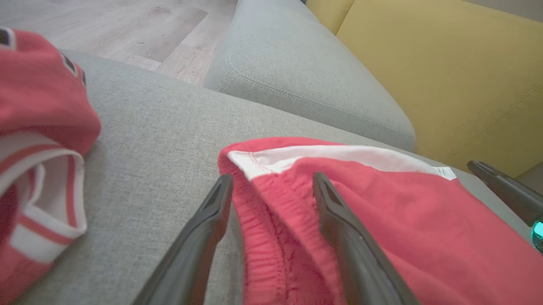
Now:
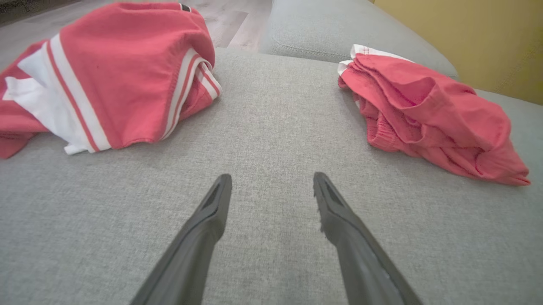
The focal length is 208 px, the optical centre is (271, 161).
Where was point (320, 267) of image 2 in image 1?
out of view
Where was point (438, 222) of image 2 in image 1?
out of view
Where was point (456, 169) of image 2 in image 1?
out of view
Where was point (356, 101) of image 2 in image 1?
hidden
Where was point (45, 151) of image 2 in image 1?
out of view
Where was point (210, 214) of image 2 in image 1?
on the gripper
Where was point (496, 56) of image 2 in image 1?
[453, 123]
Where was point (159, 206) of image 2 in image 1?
out of view
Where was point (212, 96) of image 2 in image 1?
[47, 261]
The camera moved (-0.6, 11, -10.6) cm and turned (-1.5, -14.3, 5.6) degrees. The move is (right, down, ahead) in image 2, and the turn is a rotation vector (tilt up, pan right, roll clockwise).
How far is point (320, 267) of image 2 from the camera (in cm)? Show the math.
Same point in image 1: out of view, so can't triangulate
Estimated depth: about 12.7 cm
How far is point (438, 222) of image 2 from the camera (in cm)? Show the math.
Same point in image 1: out of view, so can't triangulate
Estimated depth: about 15.2 cm
